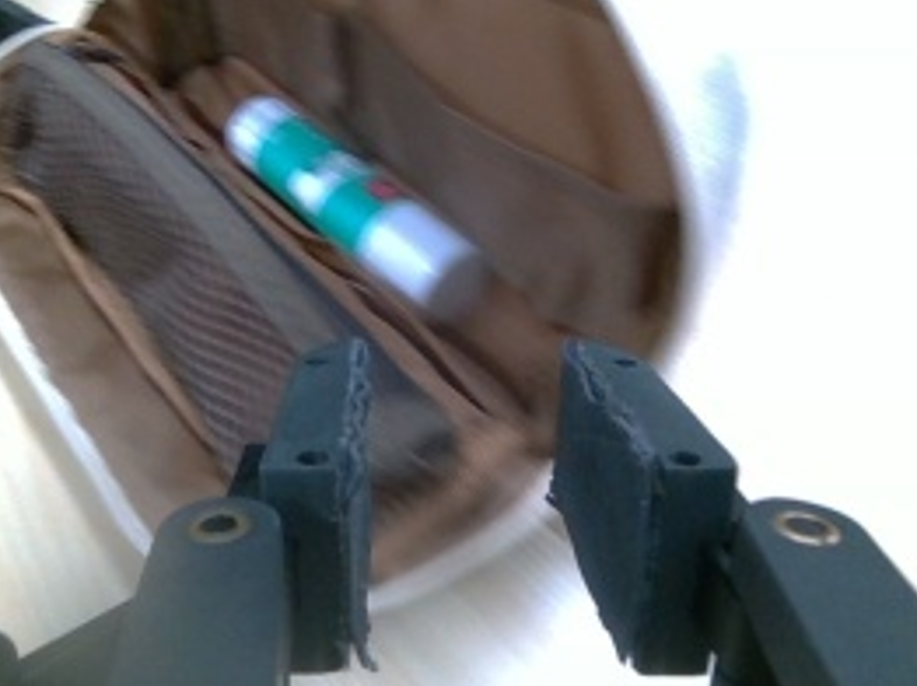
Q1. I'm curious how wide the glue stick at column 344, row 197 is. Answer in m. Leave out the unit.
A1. 0.023

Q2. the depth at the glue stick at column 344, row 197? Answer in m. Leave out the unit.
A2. 0.218

